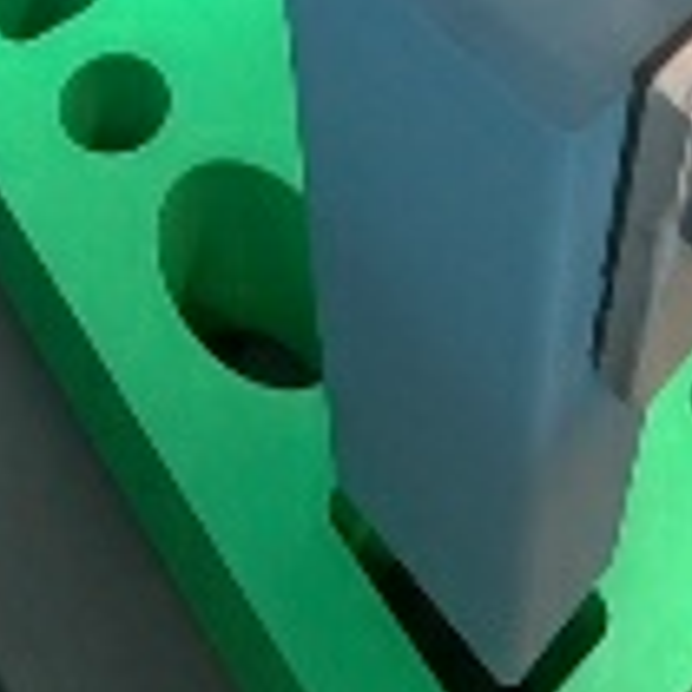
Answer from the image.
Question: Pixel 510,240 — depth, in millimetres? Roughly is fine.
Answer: 121

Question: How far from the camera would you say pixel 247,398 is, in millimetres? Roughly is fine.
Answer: 222

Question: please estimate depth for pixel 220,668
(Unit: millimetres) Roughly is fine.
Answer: 245

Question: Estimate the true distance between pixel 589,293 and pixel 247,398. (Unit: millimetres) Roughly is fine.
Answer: 108

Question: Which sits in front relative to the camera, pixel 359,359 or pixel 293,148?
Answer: pixel 359,359

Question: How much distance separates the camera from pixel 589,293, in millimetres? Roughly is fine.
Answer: 127

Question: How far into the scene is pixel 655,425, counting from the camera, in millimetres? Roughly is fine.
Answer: 221

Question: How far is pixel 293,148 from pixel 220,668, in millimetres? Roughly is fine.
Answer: 95

